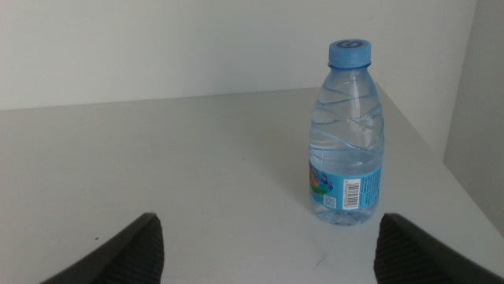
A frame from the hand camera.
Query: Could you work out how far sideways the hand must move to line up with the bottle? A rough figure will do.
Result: 72 mm to the right
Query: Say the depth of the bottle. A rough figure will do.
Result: 296 mm
